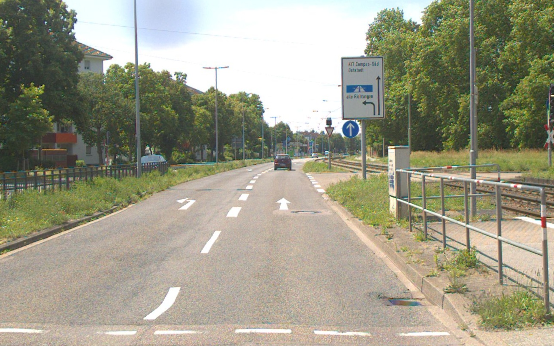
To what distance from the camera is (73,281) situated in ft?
27.7

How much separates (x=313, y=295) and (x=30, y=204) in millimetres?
10458

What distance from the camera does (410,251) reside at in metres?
9.78

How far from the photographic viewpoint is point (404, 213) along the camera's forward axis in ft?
44.8

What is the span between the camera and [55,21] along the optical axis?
197 feet

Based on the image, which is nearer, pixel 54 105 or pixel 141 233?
pixel 141 233

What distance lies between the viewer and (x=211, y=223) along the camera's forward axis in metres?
15.1

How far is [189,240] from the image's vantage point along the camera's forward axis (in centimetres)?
1224

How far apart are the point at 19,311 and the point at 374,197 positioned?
1231 centimetres

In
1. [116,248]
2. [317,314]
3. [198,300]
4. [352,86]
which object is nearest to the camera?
[317,314]

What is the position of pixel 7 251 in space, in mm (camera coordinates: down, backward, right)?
(1141, -10731, -4129)

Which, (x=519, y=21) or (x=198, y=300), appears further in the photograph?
(x=519, y=21)

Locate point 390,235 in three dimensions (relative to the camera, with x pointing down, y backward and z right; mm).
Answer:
(982, -11436, 1872)

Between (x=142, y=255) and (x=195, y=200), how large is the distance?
11.7 meters

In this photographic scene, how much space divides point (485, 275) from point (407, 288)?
0.89 meters

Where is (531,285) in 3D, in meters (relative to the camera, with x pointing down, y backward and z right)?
(1.03, -6.59, 2.43)

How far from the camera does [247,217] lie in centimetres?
1665

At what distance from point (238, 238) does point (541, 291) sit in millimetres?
7037

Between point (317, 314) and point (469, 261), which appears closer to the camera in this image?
point (317, 314)

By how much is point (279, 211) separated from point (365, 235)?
5.08 m

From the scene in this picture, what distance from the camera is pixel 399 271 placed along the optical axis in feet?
30.7

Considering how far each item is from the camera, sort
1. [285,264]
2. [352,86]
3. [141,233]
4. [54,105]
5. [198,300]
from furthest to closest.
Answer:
[54,105], [352,86], [141,233], [285,264], [198,300]

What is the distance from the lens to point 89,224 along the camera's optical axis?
1495cm
